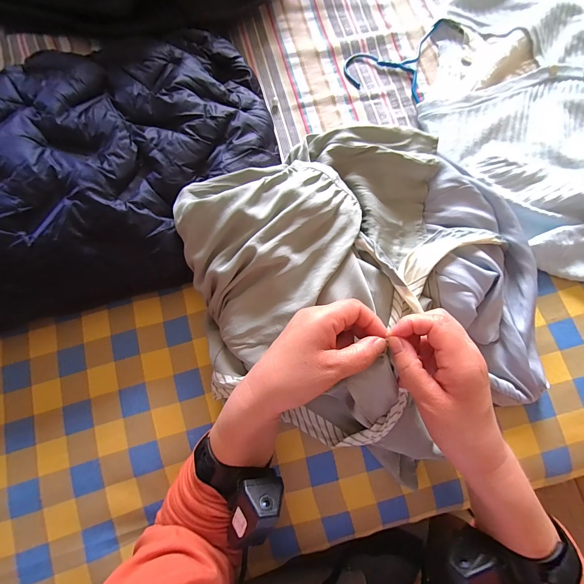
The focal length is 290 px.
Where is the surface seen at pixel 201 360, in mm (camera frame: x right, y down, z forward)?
(-106, 80, 346)

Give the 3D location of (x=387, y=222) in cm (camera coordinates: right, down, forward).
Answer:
(11.2, -8.1, 34.4)

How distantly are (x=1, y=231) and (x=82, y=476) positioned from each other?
0.259 m

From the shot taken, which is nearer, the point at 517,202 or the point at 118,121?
the point at 118,121

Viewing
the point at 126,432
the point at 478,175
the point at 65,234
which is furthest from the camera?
the point at 478,175

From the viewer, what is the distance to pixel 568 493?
70.6cm

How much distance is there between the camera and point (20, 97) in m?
0.314

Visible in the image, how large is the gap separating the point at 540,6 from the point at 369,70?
250mm

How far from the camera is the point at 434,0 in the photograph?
0.459 meters

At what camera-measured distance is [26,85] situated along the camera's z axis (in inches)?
12.42

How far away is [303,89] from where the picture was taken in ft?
1.390

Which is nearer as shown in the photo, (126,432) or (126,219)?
(126,219)

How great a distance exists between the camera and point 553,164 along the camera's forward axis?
0.369 meters

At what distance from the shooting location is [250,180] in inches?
12.44

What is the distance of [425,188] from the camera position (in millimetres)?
352

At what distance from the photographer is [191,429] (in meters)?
0.337

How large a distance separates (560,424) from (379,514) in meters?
0.221

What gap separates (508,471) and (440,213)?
10.32 inches

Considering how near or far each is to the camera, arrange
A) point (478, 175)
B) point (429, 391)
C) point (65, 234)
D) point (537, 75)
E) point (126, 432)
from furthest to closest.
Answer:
point (537, 75) > point (478, 175) > point (126, 432) > point (65, 234) > point (429, 391)

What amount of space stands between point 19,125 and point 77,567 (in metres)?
0.460

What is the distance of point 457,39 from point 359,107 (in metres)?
0.188

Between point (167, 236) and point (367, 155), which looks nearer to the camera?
point (167, 236)

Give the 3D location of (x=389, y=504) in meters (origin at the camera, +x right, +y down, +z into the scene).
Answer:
(0.105, 0.229, 0.316)
